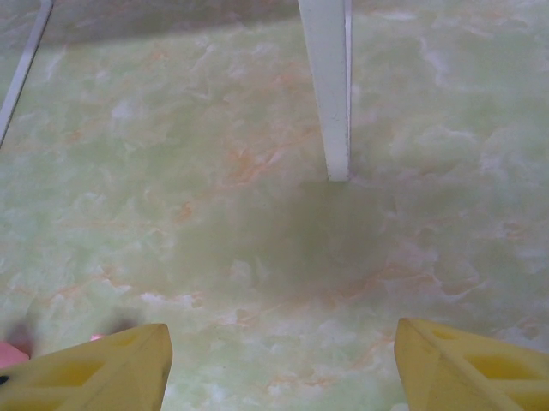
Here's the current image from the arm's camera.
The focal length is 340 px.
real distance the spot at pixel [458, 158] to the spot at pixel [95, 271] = 23.9 cm
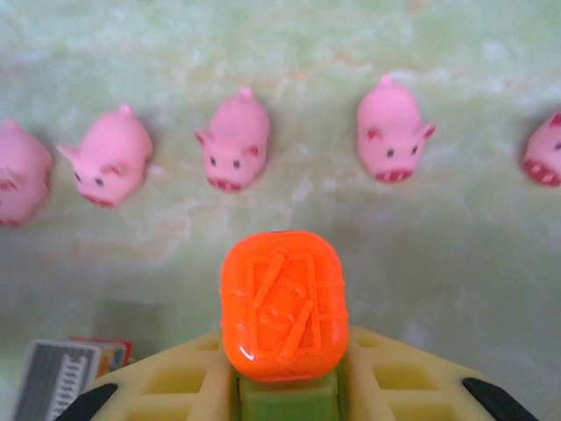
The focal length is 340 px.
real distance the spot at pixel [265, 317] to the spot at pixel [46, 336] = 14.2 cm
